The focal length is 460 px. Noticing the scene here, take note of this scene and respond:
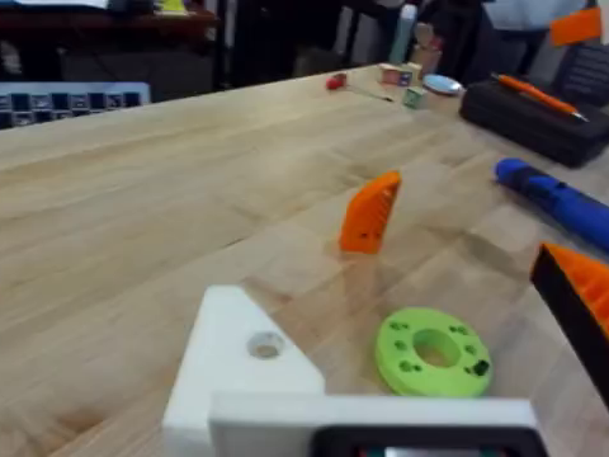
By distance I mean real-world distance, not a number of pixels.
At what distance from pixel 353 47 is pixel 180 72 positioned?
1.222 metres

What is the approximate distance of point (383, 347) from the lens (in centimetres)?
35.1

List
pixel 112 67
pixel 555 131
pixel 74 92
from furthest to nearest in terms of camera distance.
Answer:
pixel 112 67 → pixel 74 92 → pixel 555 131

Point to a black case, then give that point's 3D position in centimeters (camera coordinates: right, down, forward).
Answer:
[534, 117], at (37.6, -18.1, 74.3)

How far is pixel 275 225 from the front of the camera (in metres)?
0.487

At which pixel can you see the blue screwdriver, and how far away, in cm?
[574, 208], 55.8 cm

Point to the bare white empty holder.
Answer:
[245,363]

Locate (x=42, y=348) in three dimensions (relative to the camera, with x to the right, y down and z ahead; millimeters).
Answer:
(-183, 84, 329)

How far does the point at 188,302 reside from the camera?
1.254 ft

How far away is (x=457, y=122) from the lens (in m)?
0.819

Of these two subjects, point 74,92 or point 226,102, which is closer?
point 226,102

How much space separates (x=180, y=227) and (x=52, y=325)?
149 mm

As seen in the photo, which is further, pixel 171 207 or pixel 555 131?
pixel 555 131

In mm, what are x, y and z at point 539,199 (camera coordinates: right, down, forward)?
(308, -37, 594)

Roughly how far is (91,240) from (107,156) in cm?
15.5

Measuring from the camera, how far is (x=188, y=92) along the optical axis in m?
3.034

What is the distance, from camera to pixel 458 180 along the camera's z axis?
2.090ft

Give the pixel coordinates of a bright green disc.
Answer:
(435,353)

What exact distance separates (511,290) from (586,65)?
1686 millimetres

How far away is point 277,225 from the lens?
0.488m

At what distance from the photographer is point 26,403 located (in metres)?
0.295
